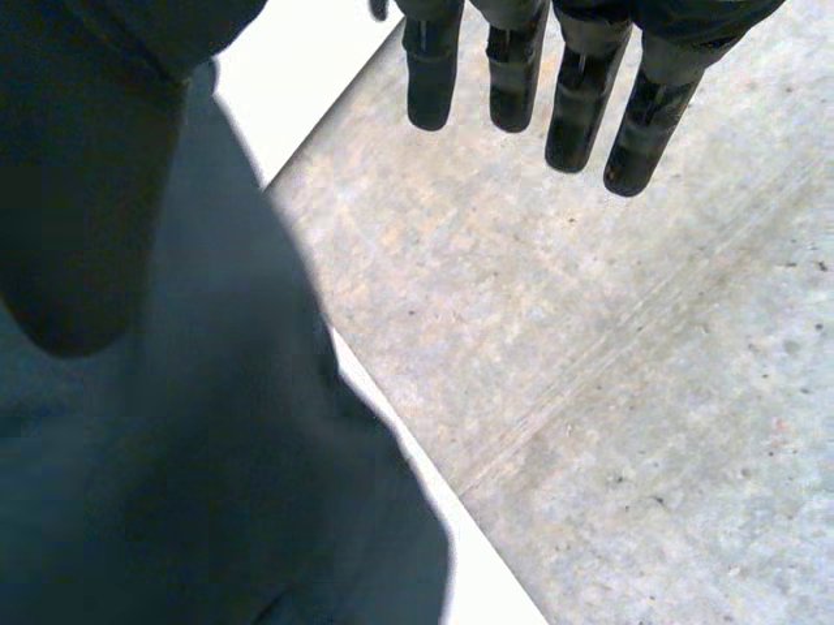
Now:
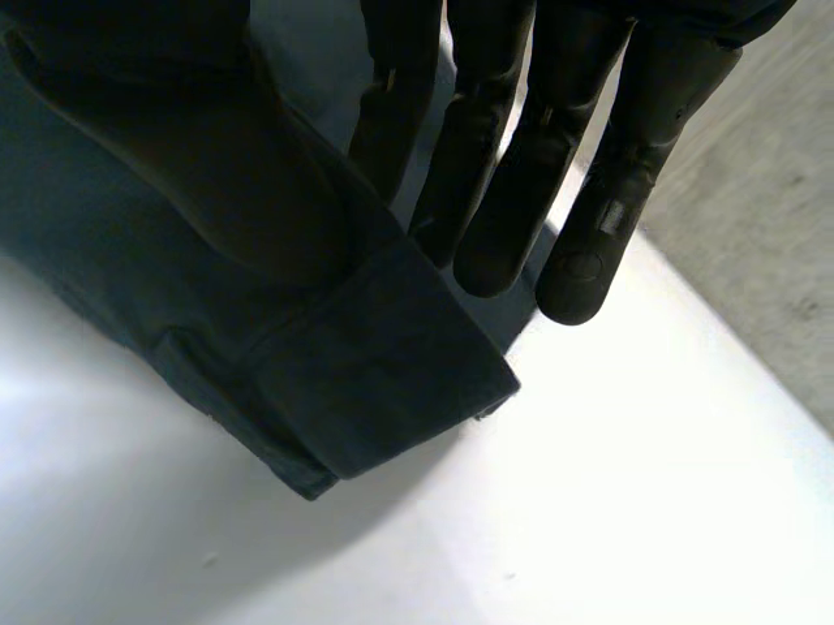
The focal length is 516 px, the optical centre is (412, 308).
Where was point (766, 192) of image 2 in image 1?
[592, 489]
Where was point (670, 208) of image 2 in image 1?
[500, 493]
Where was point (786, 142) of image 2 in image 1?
[605, 439]
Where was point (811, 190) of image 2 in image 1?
[632, 494]
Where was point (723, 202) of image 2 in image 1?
[552, 494]
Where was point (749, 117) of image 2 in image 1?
[570, 408]
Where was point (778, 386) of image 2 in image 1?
out of view
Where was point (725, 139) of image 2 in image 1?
[549, 427]
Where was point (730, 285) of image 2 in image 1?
[565, 594]
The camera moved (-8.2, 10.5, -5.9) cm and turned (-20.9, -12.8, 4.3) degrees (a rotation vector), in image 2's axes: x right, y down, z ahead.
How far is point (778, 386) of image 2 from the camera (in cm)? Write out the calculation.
Match in image 1: out of view, so can't triangulate
Estimated depth: about 56.1 cm
